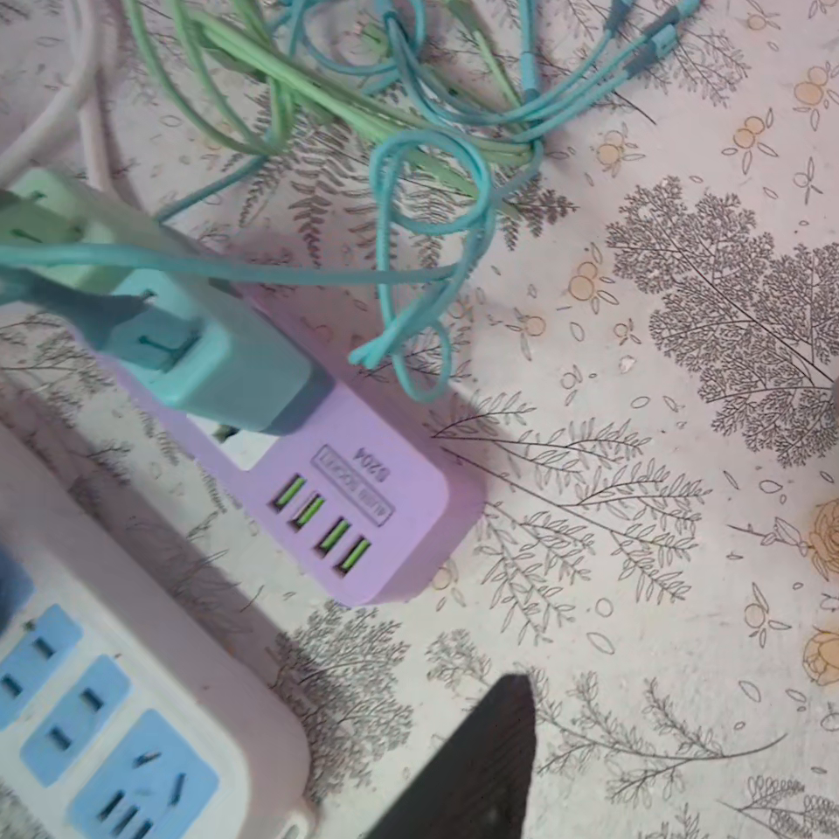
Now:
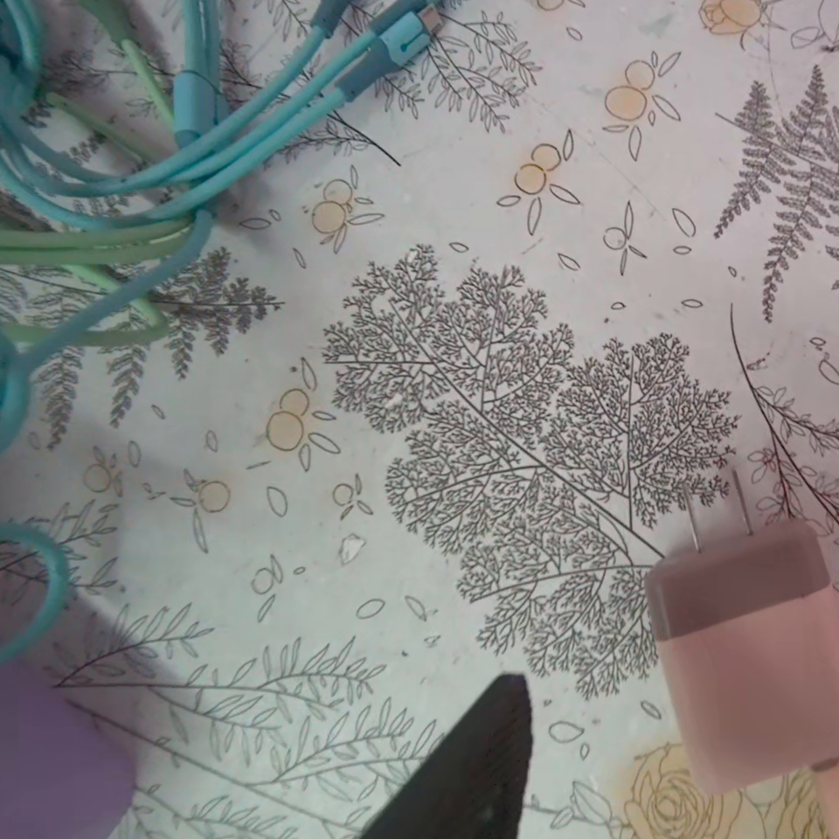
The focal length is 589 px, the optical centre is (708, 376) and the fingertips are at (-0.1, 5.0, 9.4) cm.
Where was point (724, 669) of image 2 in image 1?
out of view
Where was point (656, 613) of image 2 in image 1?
out of view
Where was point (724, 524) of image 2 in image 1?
out of view
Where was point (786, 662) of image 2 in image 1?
out of view
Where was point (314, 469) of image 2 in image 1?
[601, 313]
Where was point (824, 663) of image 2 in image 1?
out of view
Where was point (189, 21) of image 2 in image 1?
[523, 20]
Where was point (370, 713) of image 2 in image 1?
[641, 466]
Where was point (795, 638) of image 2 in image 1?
out of view
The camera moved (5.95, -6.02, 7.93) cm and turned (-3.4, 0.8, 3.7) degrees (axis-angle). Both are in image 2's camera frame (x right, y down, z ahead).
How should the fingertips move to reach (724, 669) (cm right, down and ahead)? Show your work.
Match in image 1: out of view, so can't triangulate
Depth ≈ 13.0 cm
Right of the camera ≈ 0.3 cm
Down from the camera ≈ 6.1 cm
From the fingertips = (right, down, depth) − fingertips = (0.3, 6.1, 13.0) − (-0.1, 5.0, 9.4) = (0.4, 1.1, 3.6) cm
Between the fingers? no
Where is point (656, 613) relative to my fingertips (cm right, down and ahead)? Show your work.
Match in image 1: out of view, so can't triangulate
Depth ≈ 13.4 cm
Right of the camera ≈ -1.2 cm
Down from the camera ≈ 5.1 cm
From the fingertips = (right, down, depth) − fingertips = (-1.2, 5.1, 13.4) − (-0.1, 5.0, 9.4) = (-1.1, 0.1, 4.0) cm
Between the fingers? no
